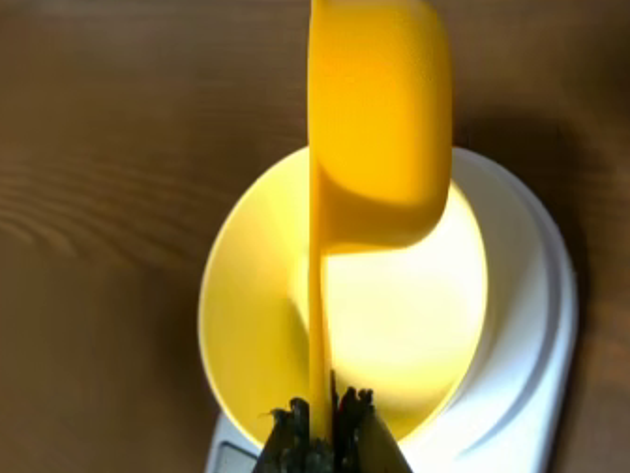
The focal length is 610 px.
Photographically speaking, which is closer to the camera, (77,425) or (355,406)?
(355,406)

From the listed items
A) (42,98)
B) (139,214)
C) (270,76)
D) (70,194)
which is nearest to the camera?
(270,76)

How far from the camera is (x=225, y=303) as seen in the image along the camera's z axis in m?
0.255

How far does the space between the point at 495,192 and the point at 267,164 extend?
16.5 cm

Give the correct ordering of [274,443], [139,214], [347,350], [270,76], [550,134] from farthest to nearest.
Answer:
[139,214] → [270,76] → [550,134] → [347,350] → [274,443]

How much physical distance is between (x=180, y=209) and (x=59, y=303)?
12.9cm

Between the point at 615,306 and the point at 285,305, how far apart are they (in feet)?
0.444

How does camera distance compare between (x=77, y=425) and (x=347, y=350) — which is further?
(x=77, y=425)

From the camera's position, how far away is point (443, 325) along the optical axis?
231mm

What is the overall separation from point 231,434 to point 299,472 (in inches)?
9.17

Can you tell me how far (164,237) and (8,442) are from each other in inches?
7.58

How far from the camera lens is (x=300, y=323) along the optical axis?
27.0 cm

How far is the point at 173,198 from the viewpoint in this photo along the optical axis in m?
0.409

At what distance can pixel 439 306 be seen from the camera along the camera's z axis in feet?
0.766

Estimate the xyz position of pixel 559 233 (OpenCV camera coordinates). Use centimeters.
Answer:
(10.5, -0.1, 26.2)

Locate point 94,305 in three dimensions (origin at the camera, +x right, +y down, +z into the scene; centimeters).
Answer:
(-15.4, 4.8, 42.3)

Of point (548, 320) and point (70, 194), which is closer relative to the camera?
point (548, 320)

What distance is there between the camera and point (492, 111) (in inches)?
11.66

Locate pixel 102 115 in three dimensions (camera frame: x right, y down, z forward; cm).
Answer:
(-17.1, -9.7, 48.7)

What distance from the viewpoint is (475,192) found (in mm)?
244

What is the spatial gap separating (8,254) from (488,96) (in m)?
0.407

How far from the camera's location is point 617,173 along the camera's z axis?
255 mm

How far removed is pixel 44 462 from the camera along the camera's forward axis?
0.406m
